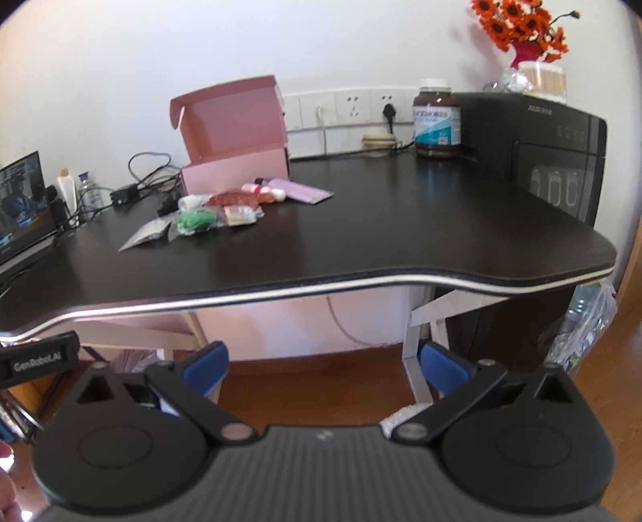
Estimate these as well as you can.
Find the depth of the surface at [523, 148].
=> About 384 mm
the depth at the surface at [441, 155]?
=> About 517 mm
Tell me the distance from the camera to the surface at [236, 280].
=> About 211 mm
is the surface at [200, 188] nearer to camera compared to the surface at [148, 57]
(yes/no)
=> Yes
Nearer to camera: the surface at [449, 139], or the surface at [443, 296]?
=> The surface at [449, 139]
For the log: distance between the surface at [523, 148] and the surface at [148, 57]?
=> About 881 mm
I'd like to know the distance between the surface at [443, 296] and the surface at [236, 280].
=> About 523 mm
